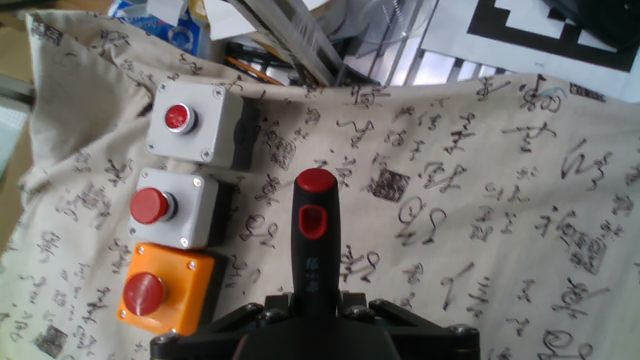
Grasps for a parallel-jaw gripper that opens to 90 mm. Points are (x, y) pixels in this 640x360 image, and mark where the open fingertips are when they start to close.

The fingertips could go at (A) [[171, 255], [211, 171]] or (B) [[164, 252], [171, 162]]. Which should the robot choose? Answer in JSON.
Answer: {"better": "B", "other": "slips"}

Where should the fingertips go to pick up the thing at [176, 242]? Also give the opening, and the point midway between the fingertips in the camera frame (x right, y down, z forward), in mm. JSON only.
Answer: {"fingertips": [[146, 248], [186, 166]], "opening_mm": 90, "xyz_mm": [-154, 31, 447]}

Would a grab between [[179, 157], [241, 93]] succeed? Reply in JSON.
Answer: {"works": false, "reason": "finger_hits_object"}

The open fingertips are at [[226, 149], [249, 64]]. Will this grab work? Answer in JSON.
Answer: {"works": false, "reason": "finger_hits_object"}

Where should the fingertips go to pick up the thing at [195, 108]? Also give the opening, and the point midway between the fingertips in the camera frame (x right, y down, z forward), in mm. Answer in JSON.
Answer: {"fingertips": [[185, 168], [205, 81]], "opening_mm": 88, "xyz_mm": [-127, -50, 449]}

